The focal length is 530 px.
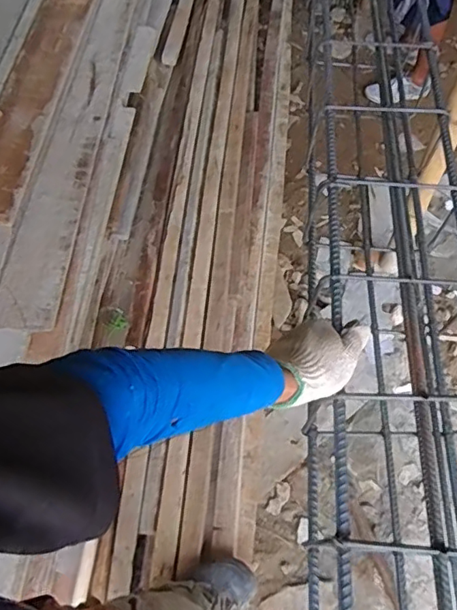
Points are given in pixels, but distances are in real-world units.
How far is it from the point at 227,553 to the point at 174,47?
6.049 feet

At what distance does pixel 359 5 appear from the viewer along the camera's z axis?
1.088 m

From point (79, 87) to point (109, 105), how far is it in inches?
4.29

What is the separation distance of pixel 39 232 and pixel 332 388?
3.621ft

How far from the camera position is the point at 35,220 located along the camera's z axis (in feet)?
4.810

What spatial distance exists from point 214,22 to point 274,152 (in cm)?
82.4

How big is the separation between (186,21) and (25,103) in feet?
3.273

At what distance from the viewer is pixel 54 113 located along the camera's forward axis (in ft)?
5.235

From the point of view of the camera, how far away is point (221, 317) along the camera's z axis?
5.488 feet

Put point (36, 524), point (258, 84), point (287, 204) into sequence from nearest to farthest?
point (36, 524), point (287, 204), point (258, 84)

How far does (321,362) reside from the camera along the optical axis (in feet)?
1.954

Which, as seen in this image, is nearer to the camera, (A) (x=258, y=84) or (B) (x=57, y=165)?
(B) (x=57, y=165)

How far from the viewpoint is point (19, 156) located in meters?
1.497

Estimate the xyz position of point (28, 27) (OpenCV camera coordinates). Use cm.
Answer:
(-67.6, -93.6, 175.6)

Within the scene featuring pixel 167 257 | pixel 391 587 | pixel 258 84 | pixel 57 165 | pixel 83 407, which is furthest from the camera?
pixel 258 84

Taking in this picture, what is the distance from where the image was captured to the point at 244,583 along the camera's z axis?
1.297m

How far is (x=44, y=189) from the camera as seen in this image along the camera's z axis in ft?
4.952

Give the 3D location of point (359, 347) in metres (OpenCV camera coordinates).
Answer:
(0.154, 0.049, 0.624)

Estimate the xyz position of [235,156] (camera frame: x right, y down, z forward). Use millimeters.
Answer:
(25, -543, 1903)

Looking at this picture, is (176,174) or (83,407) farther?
(176,174)

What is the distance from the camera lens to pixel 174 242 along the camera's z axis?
175.8cm

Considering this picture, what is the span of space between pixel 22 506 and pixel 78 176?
139.0 cm

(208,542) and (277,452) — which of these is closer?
(208,542)
